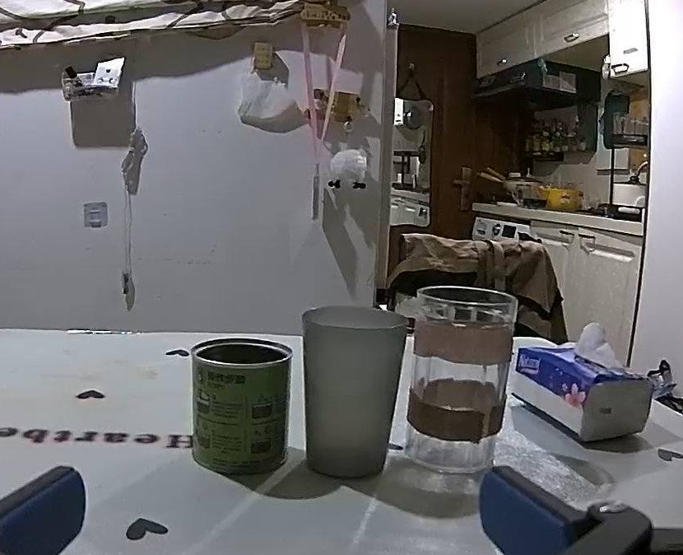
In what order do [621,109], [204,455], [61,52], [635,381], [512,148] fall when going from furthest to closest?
[512,148]
[621,109]
[61,52]
[635,381]
[204,455]

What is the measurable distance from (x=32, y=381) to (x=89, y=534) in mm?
299

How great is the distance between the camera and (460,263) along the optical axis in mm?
1432

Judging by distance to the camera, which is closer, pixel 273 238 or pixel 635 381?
pixel 635 381

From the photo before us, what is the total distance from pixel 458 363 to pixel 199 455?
196 mm

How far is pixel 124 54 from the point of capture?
1.263 metres

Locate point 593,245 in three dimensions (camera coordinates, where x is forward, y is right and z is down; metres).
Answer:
(2.314, 1.016, -0.137)

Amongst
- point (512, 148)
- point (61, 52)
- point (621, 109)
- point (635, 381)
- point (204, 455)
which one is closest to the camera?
point (204, 455)

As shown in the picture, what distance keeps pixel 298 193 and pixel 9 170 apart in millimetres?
681

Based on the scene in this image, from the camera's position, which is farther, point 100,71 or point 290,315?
point 290,315

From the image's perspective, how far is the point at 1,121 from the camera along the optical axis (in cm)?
123.2

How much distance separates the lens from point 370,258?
4.714 feet

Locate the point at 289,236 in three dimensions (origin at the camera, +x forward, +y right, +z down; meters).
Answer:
(1.396, -0.119, -0.093)

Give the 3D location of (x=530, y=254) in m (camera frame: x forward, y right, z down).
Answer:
(1.459, 0.466, -0.059)

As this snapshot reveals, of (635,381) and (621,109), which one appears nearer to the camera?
(635,381)

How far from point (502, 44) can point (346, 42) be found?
2217mm

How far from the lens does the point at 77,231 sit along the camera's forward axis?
1.309 metres

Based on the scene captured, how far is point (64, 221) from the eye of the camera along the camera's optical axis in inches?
51.13

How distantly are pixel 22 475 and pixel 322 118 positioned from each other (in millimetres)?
1121

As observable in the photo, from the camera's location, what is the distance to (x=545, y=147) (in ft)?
11.415

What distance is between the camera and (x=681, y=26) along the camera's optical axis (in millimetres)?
1672

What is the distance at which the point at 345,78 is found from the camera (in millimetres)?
1355

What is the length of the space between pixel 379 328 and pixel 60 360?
1.305ft
